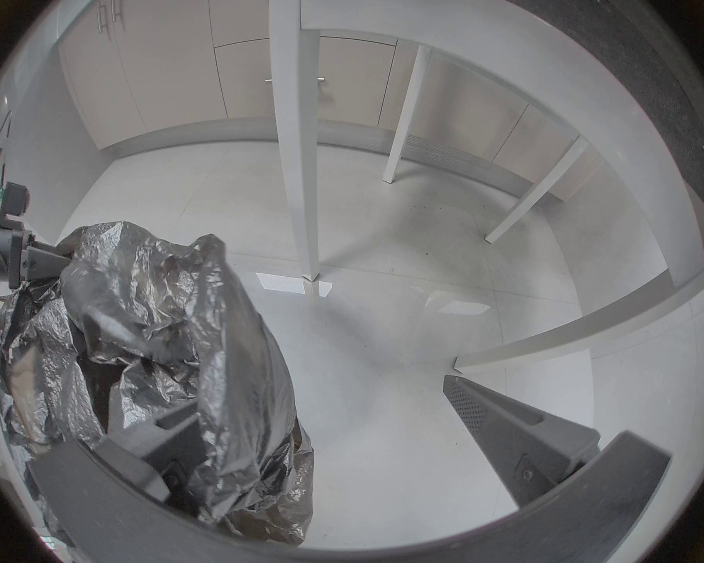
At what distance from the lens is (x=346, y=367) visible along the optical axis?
0.32 metres

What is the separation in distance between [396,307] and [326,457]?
28.6cm

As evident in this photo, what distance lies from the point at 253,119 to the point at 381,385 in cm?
79.9

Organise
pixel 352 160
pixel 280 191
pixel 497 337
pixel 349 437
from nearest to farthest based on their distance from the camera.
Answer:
pixel 349 437 < pixel 497 337 < pixel 280 191 < pixel 352 160

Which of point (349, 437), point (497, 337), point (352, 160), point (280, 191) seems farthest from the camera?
point (352, 160)

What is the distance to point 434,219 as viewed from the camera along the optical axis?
49.3 centimetres

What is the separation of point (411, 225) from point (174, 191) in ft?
2.22

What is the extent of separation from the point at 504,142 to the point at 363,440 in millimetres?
814

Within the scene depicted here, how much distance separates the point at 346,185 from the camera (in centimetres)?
50.3

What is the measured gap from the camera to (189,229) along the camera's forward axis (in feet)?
1.26

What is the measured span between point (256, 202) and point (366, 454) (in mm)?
570

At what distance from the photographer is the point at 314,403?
0.28 m

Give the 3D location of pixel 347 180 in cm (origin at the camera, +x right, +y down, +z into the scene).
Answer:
(-1.2, -27.8, 51.3)

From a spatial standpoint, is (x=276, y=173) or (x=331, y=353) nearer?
(x=331, y=353)

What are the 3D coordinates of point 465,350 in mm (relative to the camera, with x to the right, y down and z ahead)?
(225, 136, 355)

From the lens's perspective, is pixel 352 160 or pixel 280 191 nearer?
pixel 280 191

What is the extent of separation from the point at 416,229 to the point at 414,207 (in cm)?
7.7

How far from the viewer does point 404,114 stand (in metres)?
0.36

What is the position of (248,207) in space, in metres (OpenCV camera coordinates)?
(-0.250, -0.178, 0.430)

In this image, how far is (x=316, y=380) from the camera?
0.30 m

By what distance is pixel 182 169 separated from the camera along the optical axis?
1.546ft

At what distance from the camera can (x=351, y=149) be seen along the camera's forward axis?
0.59m

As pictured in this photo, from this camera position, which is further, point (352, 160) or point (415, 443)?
point (352, 160)
